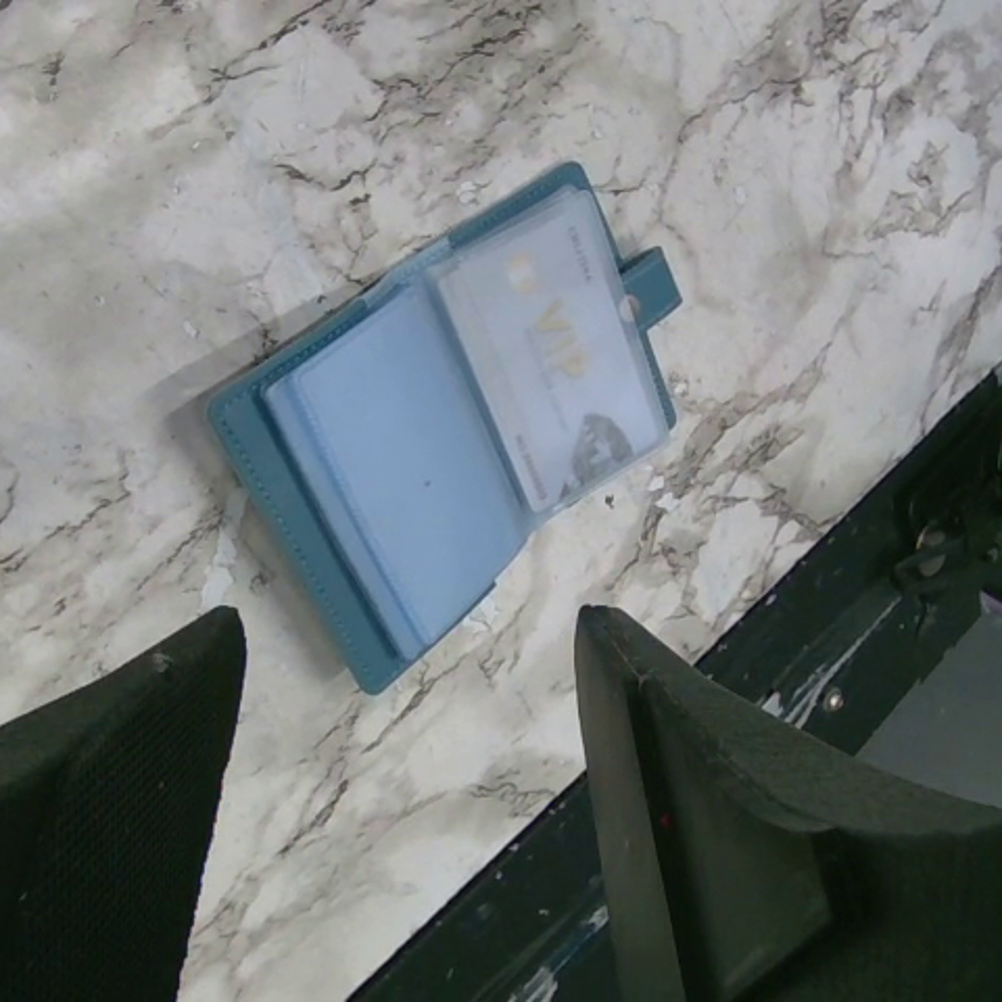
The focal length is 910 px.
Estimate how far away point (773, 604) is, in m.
0.409
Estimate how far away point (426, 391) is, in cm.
26.7
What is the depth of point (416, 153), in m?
0.270
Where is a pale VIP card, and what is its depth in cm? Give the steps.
Pixel: (533, 282)
Opposite edges: (508, 226), (612, 472)
Apparent size = √((612 − 508)² + (472 − 226)²) = 267 px
Real size ≈ 9.1 cm
Depth = focal length × real size ÷ apparent size = 910 × 9.1 ÷ 267 = 31.0 cm
